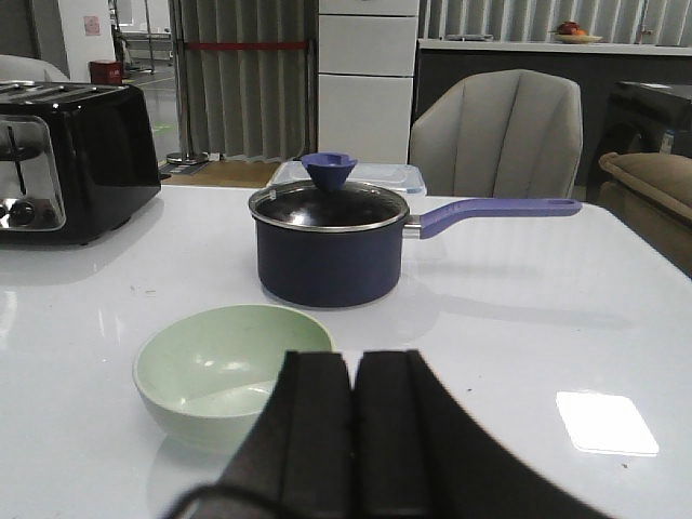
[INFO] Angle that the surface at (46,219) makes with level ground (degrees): 74
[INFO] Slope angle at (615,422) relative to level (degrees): 0
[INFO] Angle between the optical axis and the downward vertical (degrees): 66
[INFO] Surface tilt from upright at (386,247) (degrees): 2
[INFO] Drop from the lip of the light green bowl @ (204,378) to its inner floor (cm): 6
